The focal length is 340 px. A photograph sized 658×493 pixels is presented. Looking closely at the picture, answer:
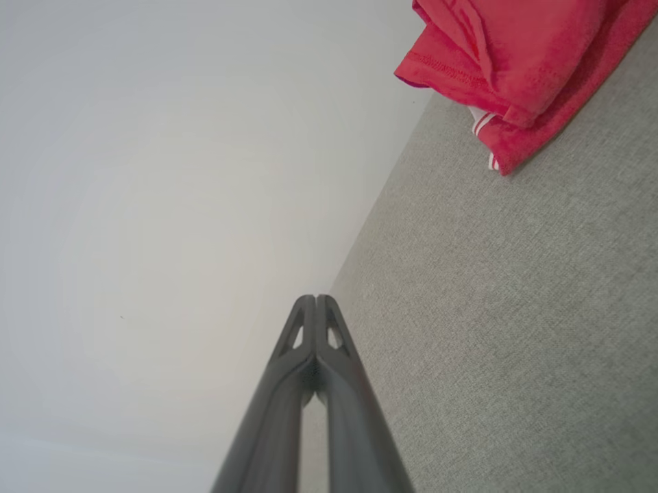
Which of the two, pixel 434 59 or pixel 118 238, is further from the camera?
pixel 118 238

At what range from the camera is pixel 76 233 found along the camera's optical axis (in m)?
0.541

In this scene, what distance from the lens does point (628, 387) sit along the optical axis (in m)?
0.123

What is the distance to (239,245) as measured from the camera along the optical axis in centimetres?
60.8

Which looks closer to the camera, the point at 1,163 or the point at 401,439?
the point at 401,439

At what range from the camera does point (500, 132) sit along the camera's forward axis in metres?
0.198

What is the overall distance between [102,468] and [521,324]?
1065 millimetres

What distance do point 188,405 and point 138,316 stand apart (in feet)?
0.802

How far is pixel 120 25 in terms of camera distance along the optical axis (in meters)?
0.418

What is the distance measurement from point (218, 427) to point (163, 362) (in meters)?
0.214

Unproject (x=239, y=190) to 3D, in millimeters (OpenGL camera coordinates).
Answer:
(-151, 94, -564)

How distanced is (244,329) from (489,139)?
60.4 centimetres

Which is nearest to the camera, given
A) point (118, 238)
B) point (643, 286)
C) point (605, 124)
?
point (643, 286)

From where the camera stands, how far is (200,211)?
1.872 ft

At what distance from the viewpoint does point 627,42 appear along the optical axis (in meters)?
0.156

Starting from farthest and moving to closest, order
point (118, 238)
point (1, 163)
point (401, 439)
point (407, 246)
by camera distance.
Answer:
1. point (118, 238)
2. point (1, 163)
3. point (407, 246)
4. point (401, 439)

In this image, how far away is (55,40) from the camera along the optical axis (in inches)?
15.83

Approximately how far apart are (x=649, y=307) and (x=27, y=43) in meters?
0.634

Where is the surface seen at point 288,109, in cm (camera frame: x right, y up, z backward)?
(-6.2, 21.0, -51.7)

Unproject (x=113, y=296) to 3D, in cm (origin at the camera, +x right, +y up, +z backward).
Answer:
(-40.6, -9.5, -61.5)

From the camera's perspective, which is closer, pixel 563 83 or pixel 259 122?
pixel 563 83

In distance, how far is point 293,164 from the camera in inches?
21.97

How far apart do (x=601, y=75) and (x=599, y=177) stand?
5.2 centimetres
